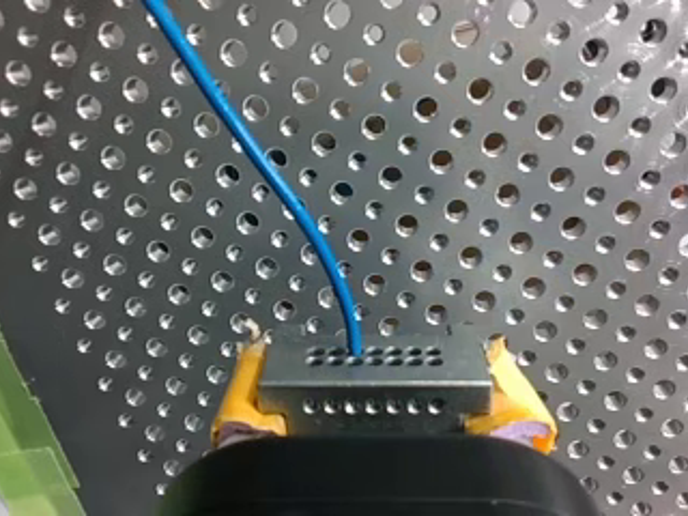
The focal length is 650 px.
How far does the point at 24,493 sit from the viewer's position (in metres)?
0.32

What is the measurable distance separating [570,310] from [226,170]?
0.486 ft

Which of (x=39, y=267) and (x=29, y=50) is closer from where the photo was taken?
(x=29, y=50)

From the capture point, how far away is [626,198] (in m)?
0.24

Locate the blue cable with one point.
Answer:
[265,170]

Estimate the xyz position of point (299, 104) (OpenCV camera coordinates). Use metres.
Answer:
(-0.016, -0.057, 0.241)

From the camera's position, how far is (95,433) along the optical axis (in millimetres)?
302

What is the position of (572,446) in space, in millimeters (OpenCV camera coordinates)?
(102, 84, 283)

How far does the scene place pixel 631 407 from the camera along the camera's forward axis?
27.1 centimetres

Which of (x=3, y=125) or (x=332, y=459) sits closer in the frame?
(x=332, y=459)

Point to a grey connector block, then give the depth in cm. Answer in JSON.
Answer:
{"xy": [375, 379], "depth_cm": 11.1}

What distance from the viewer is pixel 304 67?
9.30 inches

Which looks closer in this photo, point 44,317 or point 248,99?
point 248,99

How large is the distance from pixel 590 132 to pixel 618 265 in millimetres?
54

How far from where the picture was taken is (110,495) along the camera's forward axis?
314 millimetres

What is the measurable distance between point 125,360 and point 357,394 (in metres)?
0.20

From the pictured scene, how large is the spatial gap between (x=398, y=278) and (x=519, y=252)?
0.05 meters

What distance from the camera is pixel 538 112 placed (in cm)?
23.3

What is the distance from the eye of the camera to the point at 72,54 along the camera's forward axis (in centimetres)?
24.3
